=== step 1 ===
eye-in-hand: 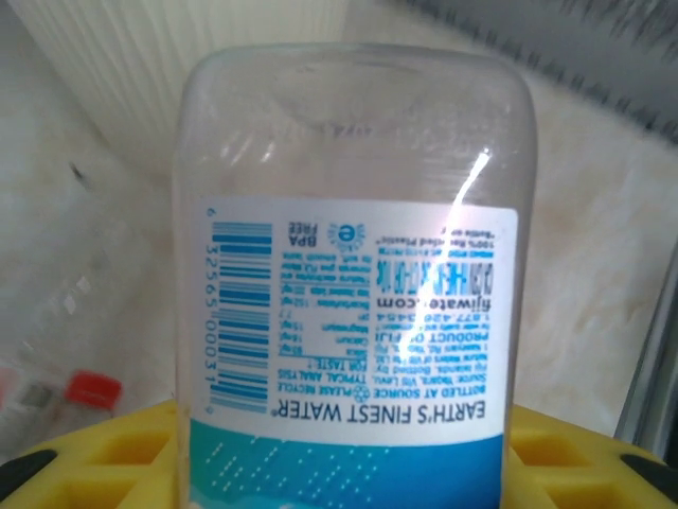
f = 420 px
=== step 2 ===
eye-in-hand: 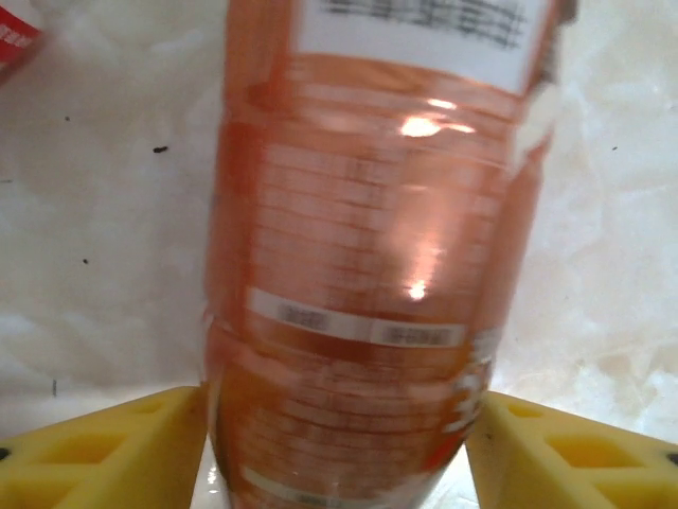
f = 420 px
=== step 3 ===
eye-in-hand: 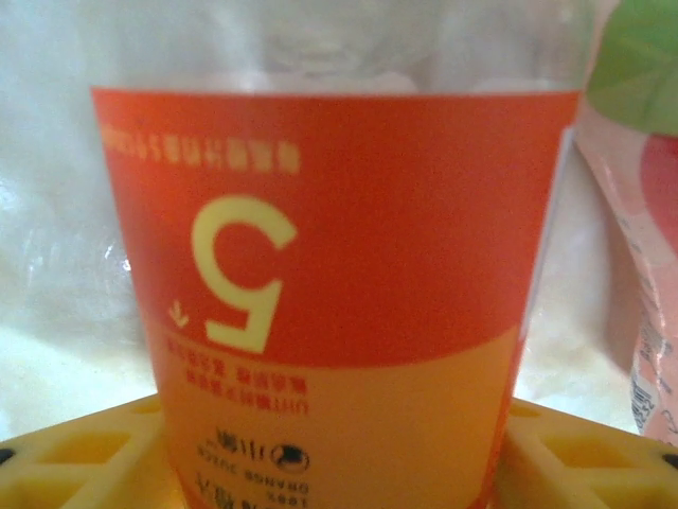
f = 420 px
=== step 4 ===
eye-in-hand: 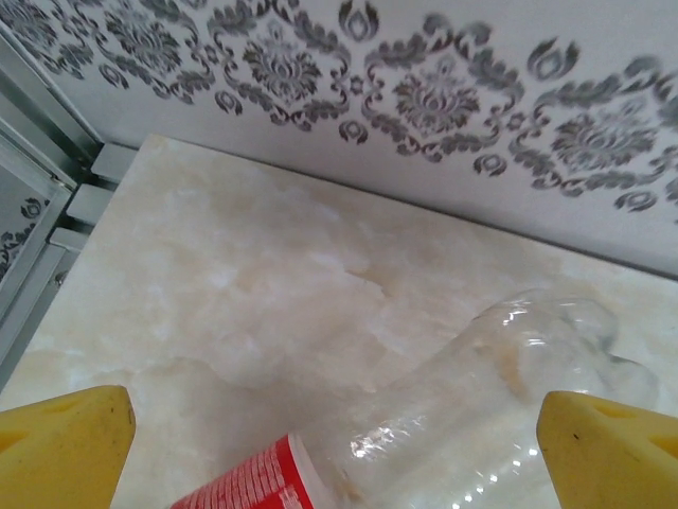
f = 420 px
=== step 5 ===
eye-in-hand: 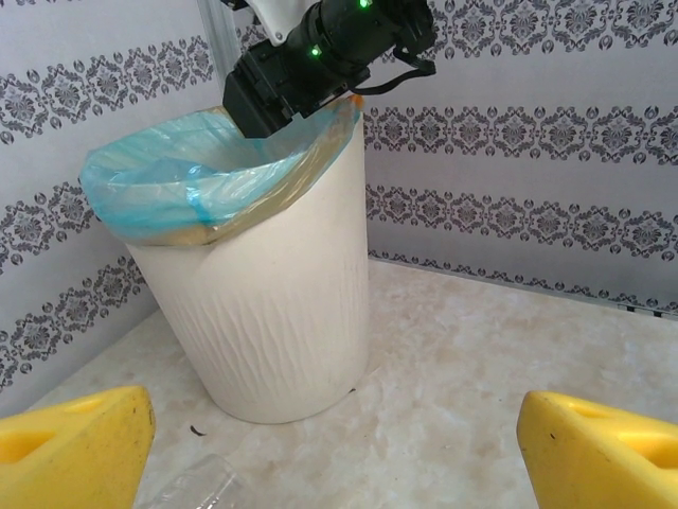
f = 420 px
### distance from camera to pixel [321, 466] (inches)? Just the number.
16.4

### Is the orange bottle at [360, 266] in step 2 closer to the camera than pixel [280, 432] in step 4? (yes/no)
Yes

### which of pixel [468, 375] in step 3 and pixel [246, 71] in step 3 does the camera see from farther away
pixel [246, 71] in step 3

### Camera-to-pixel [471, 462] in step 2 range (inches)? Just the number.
3.5

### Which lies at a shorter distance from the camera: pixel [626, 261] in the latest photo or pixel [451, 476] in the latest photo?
pixel [451, 476] in the latest photo

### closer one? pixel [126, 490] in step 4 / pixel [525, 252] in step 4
pixel [126, 490] in step 4

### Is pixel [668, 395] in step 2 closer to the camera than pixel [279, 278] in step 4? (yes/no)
Yes

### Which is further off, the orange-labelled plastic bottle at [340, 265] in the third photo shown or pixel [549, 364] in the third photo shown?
pixel [549, 364] in the third photo shown

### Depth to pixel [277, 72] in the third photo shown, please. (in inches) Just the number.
3.3

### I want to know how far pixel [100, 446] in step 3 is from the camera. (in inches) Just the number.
2.8

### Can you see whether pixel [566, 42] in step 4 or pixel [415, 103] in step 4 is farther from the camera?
pixel [415, 103] in step 4

